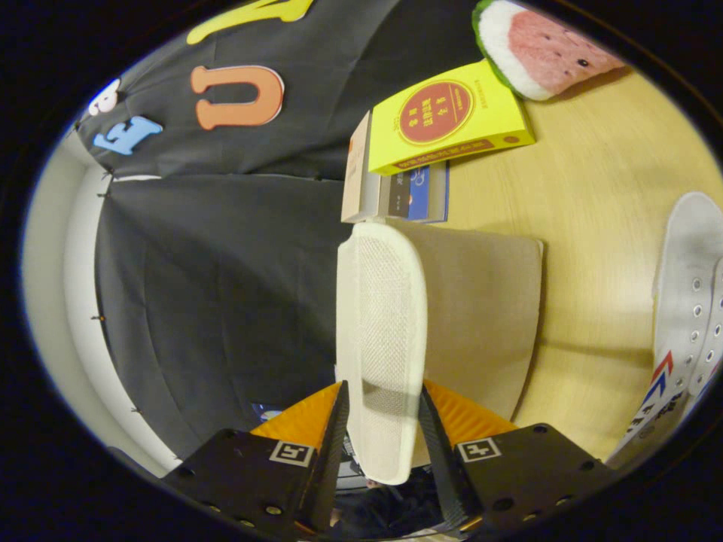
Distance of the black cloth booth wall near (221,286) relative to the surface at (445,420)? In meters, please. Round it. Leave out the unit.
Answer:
1.02
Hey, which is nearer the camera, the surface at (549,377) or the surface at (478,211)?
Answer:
surface at (549,377)
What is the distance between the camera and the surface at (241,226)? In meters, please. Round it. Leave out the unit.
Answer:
0.89
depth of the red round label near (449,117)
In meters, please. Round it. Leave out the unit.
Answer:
0.24
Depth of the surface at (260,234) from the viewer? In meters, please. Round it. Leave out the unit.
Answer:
0.91
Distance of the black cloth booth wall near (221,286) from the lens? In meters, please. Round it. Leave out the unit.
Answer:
0.89
